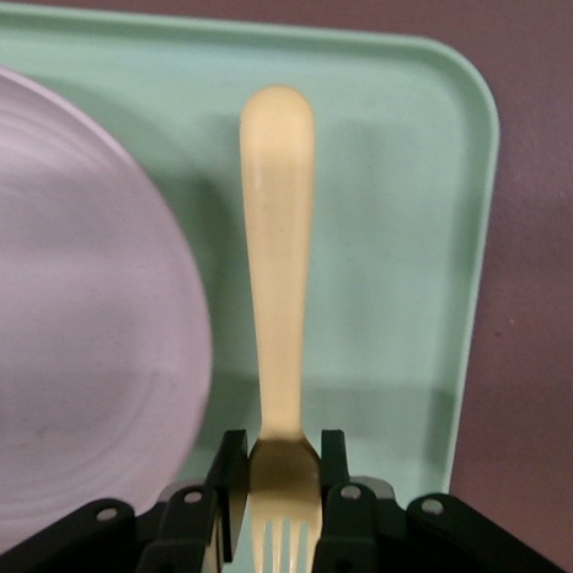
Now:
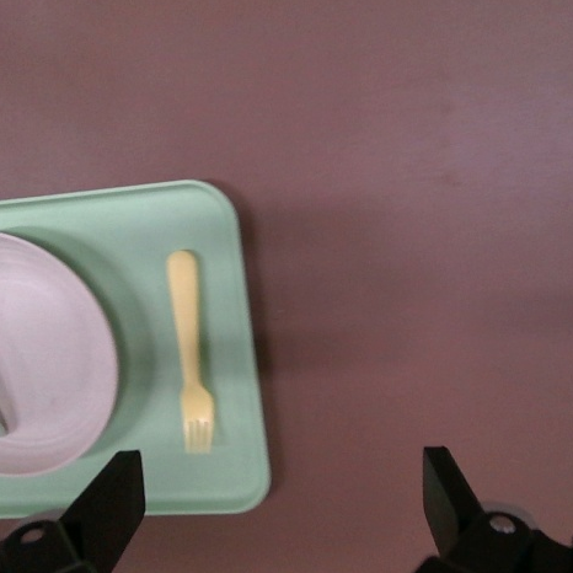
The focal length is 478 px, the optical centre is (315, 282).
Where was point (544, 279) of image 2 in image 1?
out of view
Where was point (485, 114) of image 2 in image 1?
out of view
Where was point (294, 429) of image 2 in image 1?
hidden
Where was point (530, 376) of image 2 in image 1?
out of view
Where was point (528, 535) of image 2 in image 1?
on the gripper
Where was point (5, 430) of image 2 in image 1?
out of view
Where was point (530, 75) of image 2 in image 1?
out of view
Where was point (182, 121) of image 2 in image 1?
out of view
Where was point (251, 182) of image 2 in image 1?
[531, 76]
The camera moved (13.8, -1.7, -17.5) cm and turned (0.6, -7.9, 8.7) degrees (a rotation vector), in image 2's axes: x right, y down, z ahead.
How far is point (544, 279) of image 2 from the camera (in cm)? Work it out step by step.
Match in image 1: out of view, so can't triangulate
Depth ≈ 33.4 cm
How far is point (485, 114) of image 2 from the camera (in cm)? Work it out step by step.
Match in image 1: out of view, so can't triangulate
Depth ≈ 31.6 cm
